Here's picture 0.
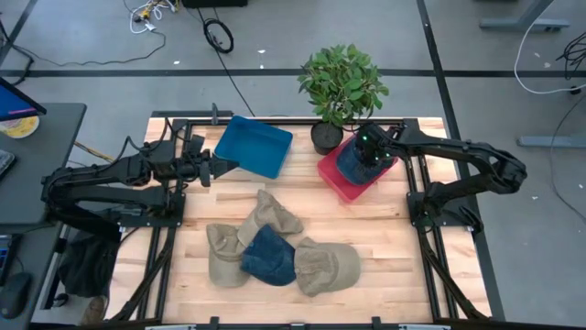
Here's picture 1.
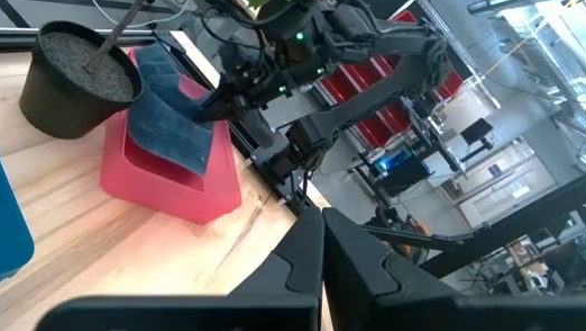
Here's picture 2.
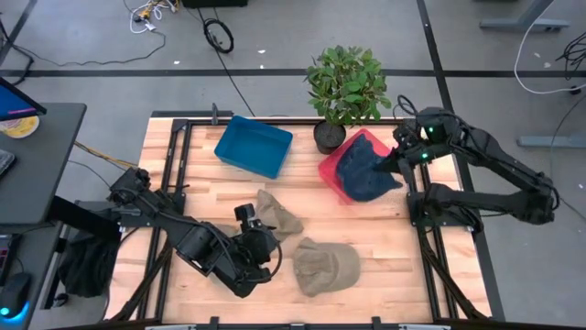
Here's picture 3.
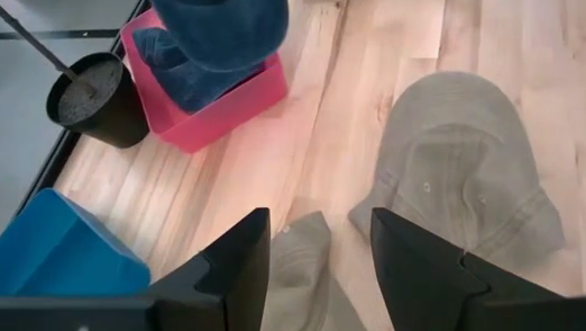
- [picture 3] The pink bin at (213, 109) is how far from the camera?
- Roughly 0.450 m from the viewpoint.
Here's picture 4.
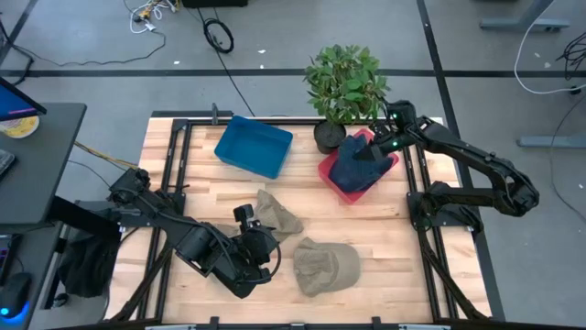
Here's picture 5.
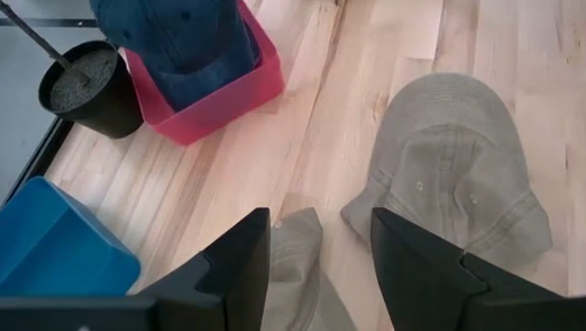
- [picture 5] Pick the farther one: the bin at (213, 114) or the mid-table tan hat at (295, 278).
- The bin is further away.
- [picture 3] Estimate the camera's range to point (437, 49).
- About 0.466 m from the camera.
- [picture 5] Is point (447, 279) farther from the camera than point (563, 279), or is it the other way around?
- Point (563, 279) is the farther one.
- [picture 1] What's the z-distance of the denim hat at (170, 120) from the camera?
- 0.506 m or so.
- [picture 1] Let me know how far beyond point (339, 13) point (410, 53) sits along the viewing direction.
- It's 0.111 m farther away.
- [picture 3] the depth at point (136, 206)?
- Approximately 0.488 m.
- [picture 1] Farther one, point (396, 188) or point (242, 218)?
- It would be point (396, 188).
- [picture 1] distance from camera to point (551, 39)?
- Point (551, 39) sits about 3.843 m away.
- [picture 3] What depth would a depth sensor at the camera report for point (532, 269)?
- The depth is 0.329 m.
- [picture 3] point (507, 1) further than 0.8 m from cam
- no
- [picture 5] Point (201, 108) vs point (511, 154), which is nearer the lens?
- It's point (511, 154).
